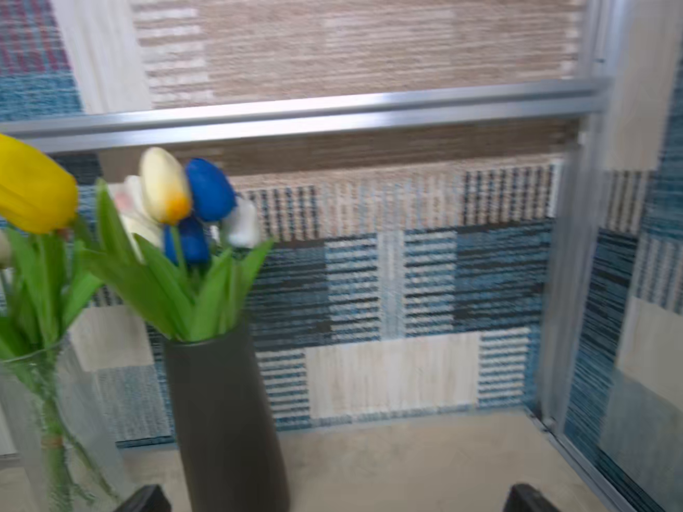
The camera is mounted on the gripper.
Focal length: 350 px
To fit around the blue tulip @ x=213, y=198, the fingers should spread 28 millimetres.
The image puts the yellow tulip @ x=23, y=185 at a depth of 280 millimetres.
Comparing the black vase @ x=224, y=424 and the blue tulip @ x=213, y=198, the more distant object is the black vase.
